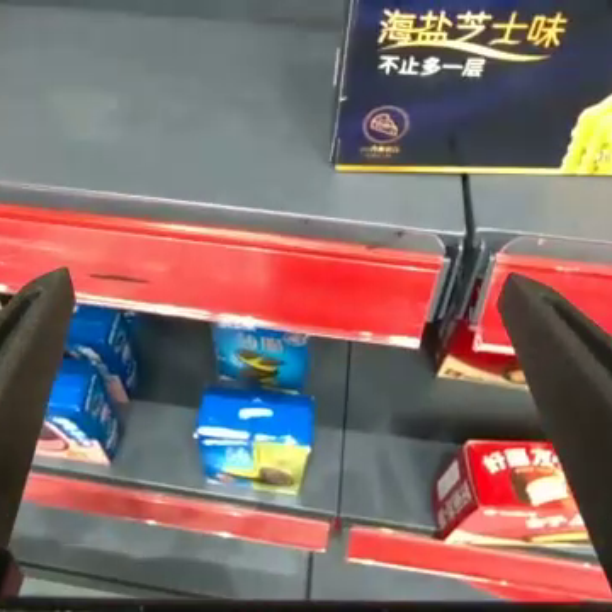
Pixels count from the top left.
Which horizontal direction does the dark blue cracker box located at [255, 424] take toward the dark biscuit box located at [493, 85] in this image, right or left? -> Right
The red pack located at [504, 502] is the destination. Which way should the dark blue cracker box located at [255, 424] be pushed: left or right? -> Right
Is the gripper opening of 5 cm wide enough to fit around the dark blue cracker box located at [255, 424]? Reply YES or NO. -> NO
